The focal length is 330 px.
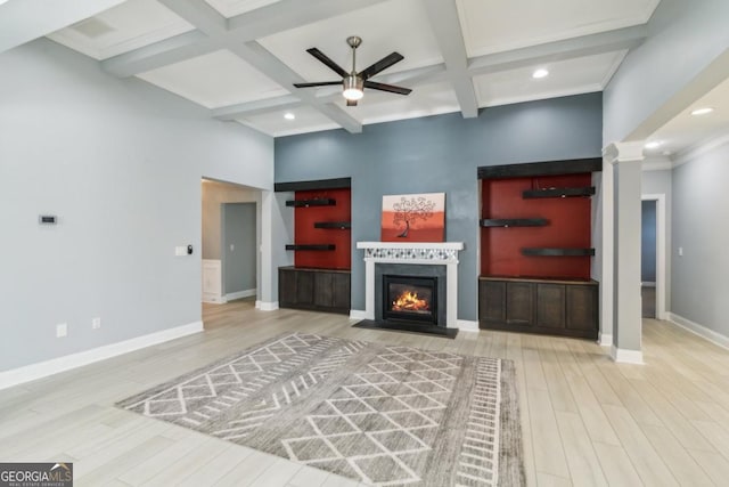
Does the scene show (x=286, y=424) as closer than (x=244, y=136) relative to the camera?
Yes

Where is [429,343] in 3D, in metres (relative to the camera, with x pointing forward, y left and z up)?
(4.43, -0.89, -1.36)

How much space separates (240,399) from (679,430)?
3397 mm

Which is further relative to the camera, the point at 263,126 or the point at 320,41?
the point at 263,126

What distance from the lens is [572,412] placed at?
2637mm

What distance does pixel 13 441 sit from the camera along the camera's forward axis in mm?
2221

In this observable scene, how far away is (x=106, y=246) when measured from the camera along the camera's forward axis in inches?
150

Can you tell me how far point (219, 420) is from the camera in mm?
2498

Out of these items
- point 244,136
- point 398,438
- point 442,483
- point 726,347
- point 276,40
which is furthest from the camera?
point 244,136

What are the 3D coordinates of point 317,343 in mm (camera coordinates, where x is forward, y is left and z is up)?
(4375, 632, -1341)

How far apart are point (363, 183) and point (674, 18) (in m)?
4.10

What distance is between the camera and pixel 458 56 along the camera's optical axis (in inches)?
130

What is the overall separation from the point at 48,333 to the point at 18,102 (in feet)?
7.45

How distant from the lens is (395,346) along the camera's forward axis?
14.2 ft

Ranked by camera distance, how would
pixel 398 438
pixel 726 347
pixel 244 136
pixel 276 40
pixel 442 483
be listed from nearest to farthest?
1. pixel 442 483
2. pixel 398 438
3. pixel 276 40
4. pixel 726 347
5. pixel 244 136

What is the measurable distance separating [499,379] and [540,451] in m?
1.13

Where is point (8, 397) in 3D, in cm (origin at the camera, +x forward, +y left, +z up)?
(284, 309, -134)

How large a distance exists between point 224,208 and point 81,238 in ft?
12.5

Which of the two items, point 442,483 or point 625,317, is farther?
point 625,317

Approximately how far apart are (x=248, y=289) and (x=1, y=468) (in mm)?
6123

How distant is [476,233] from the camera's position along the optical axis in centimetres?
504

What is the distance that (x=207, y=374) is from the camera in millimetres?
3328

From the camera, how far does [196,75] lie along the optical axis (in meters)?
4.14
